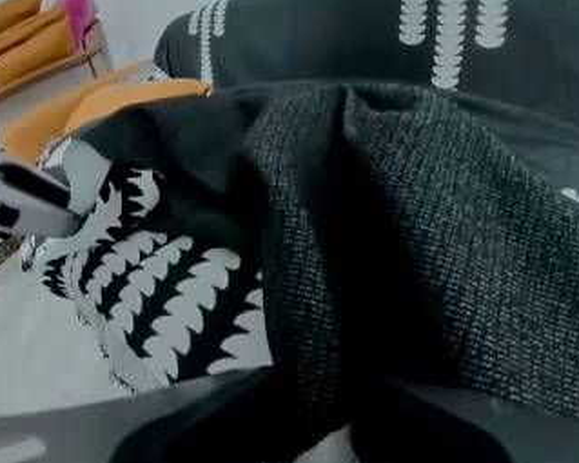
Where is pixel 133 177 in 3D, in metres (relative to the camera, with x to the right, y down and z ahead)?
(-0.154, -0.054, 0.253)

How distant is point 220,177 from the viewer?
0.720 ft

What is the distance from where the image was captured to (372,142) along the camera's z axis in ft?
0.39

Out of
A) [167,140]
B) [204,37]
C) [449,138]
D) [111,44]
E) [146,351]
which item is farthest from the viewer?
[111,44]

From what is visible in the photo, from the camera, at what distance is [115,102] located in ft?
1.54

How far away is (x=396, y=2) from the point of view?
382 millimetres

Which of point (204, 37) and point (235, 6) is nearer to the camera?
point (235, 6)

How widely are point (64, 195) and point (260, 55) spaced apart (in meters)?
0.55

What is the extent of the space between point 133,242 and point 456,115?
0.982 feet

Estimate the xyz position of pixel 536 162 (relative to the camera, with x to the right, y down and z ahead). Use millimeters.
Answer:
(272, -80, 231)

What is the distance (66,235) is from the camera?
26.7 centimetres

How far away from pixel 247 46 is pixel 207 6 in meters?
0.25

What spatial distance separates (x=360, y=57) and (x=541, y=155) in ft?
1.20

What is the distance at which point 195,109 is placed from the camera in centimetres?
25.3

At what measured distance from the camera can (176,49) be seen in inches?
30.98

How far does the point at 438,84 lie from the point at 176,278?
48.7cm

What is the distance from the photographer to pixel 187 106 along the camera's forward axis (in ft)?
0.84

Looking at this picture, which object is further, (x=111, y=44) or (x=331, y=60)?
(x=111, y=44)

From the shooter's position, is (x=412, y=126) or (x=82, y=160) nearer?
(x=412, y=126)

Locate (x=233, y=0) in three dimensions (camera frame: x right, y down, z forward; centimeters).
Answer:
(-16.1, -60.7, 60.3)

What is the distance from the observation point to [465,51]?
34.6cm

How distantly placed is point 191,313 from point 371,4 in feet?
1.86

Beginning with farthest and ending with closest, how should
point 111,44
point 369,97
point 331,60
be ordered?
point 111,44 > point 331,60 > point 369,97
